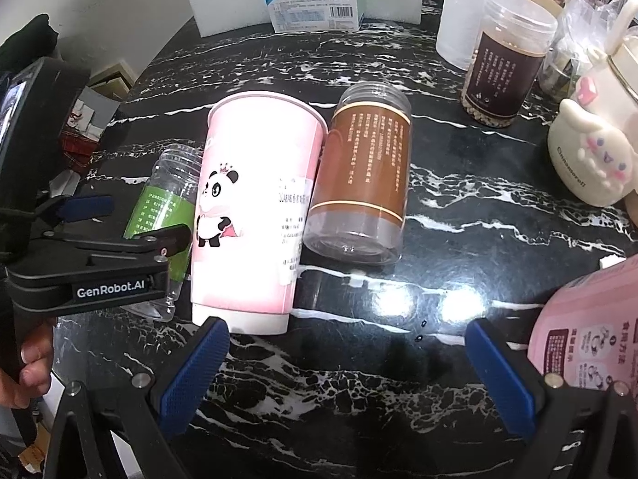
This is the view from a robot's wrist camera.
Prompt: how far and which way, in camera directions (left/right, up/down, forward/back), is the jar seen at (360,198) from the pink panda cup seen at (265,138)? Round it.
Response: 5 cm to the right, then 4 cm down, then 0 cm back.

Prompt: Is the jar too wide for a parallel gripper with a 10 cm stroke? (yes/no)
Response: No.

